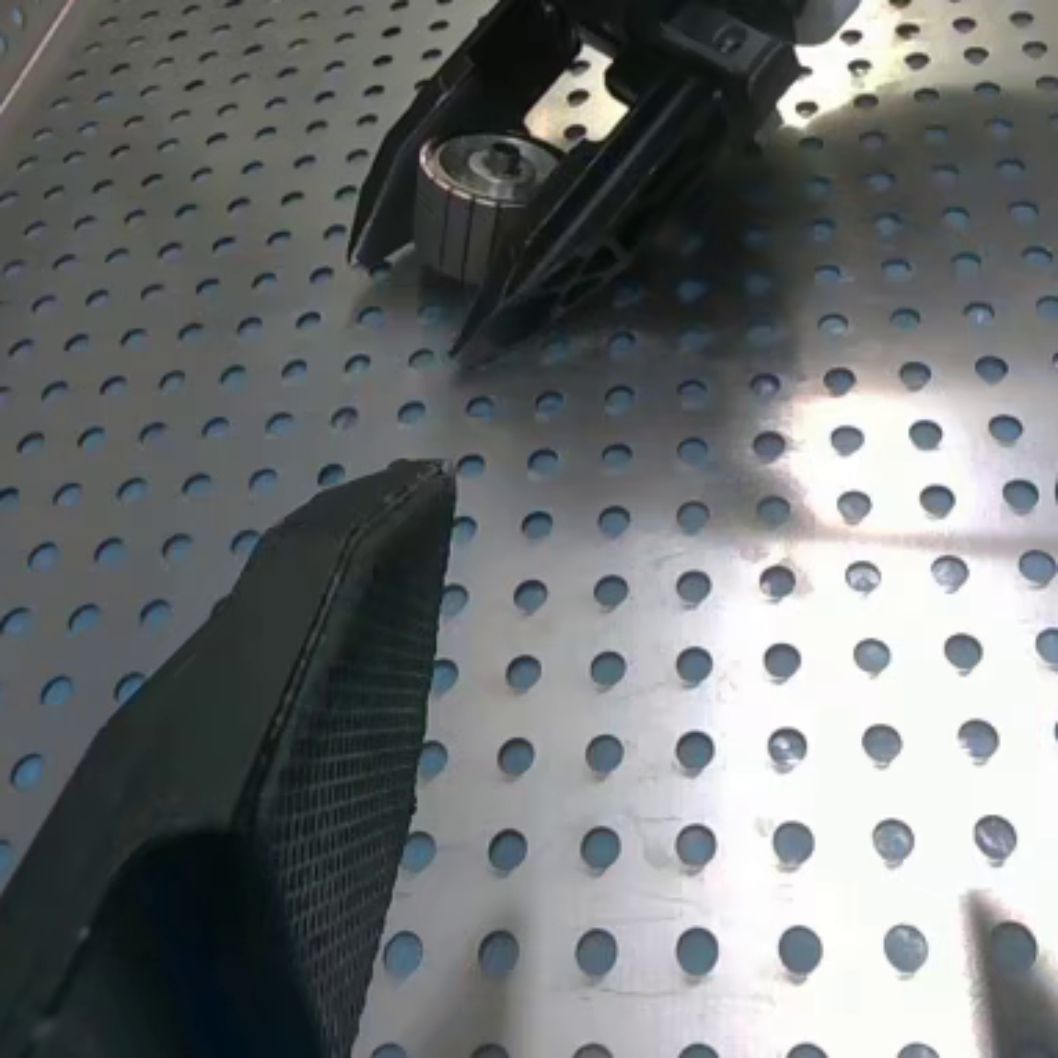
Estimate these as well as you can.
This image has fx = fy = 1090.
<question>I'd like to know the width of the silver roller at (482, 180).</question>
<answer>Approx. 2.6 cm</answer>
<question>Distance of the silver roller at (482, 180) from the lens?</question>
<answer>Approx. 23.1 cm</answer>
